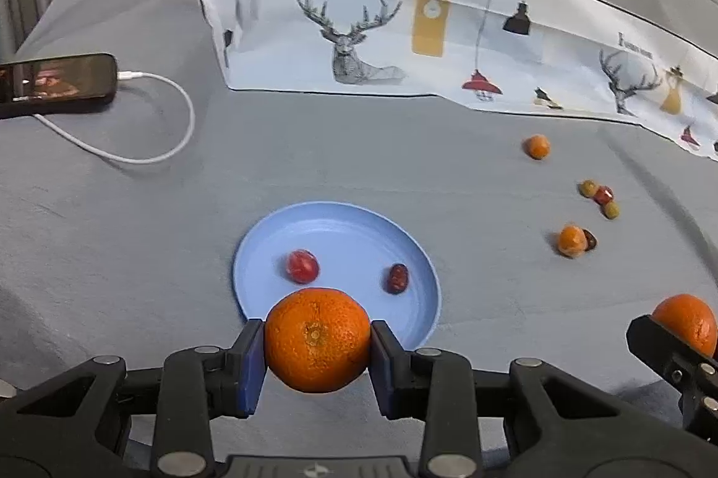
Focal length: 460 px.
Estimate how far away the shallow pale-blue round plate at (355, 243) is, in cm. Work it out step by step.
Physical span ~ 20.0 cm
Edge pixels: (237, 249), (439, 288)
Span in the image = sqrt((439 - 237)**2 + (288 - 249)**2) = 206 px
Depth = focal length * physical span / span in the image = 460 * 20.0 / 206 = 44.7 cm
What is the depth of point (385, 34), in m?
0.753
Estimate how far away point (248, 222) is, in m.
0.473
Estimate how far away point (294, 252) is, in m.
0.433
